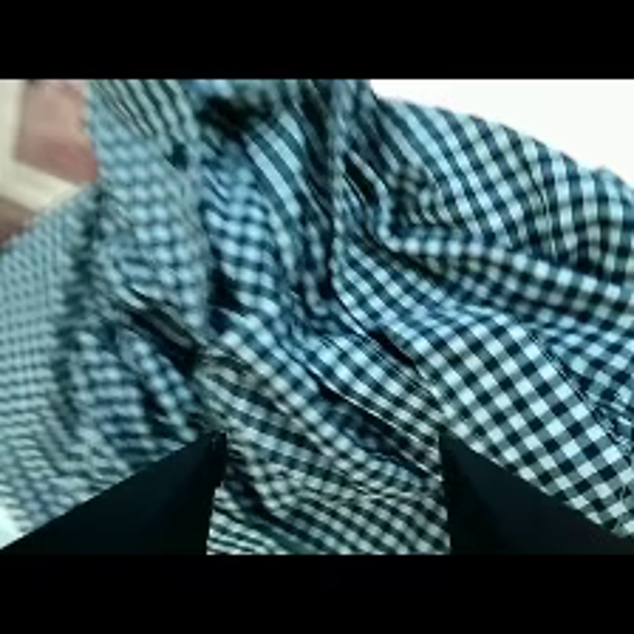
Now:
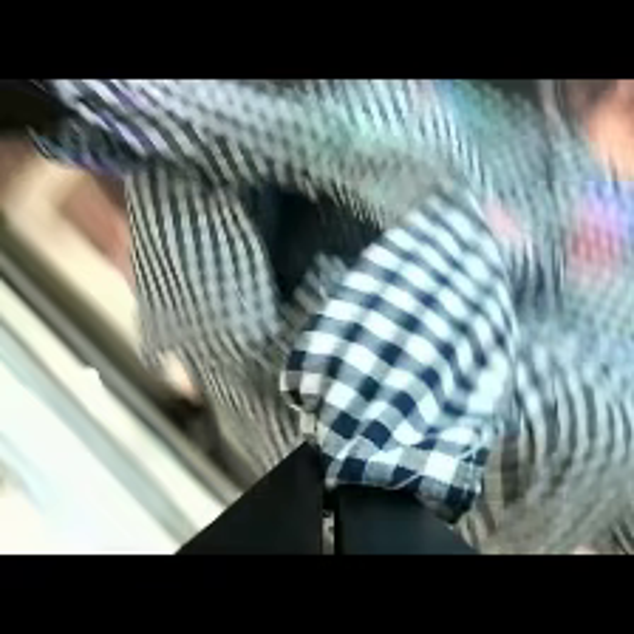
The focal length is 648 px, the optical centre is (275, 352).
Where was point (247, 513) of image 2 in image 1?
on the gripper
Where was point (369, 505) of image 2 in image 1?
on the gripper
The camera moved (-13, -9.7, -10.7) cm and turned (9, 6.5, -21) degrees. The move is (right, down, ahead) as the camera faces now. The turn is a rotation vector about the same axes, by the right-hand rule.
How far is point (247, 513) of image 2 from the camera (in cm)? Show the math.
Match in image 1: it moves with the camera, so can't triangulate
Estimated depth ≈ 11.6 cm
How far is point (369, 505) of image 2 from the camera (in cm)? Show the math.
Match in image 1: it moves with the camera, so can't triangulate
Estimated depth ≈ 12.1 cm
